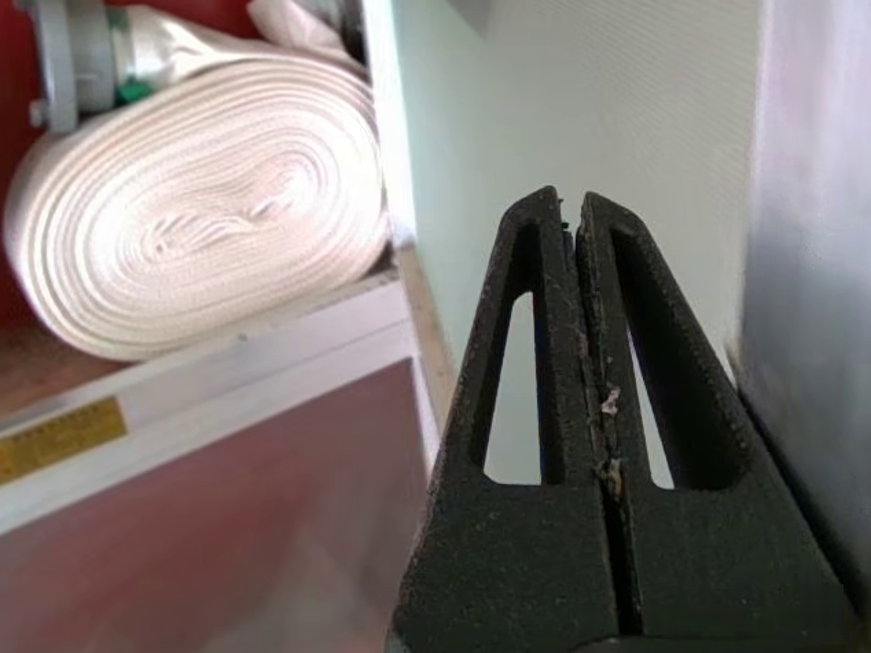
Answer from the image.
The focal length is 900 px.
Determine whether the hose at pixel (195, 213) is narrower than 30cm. yes
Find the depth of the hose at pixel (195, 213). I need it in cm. 65.0cm
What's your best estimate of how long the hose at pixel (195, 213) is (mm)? 268mm
